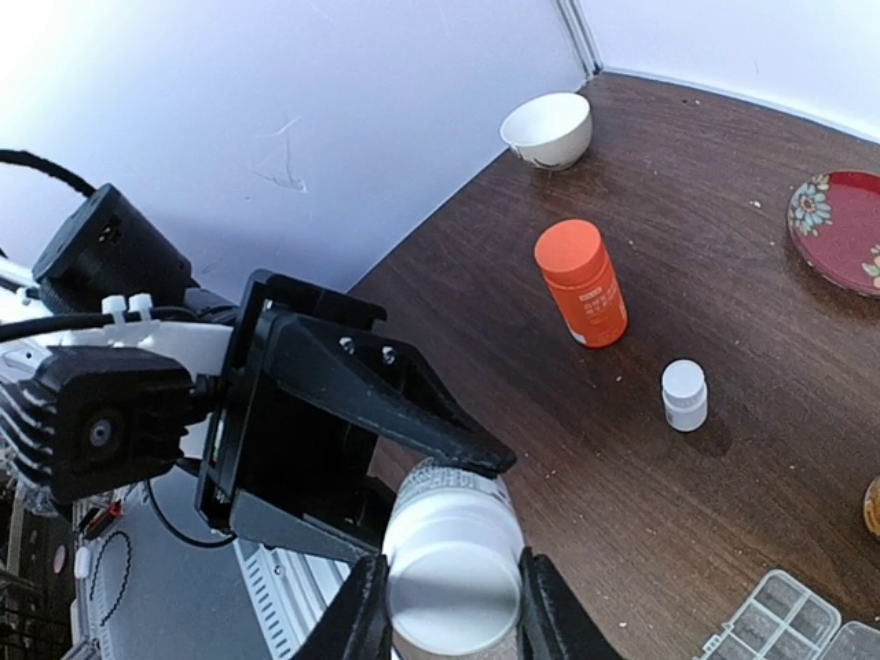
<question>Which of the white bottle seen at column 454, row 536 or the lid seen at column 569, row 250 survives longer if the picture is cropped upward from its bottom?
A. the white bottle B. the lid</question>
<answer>B</answer>
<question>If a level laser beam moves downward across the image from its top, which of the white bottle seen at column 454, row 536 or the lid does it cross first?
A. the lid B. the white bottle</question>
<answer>A</answer>
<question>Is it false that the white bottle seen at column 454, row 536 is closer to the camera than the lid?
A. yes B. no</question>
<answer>B</answer>
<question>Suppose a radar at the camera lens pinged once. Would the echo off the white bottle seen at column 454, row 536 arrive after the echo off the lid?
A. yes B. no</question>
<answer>B</answer>
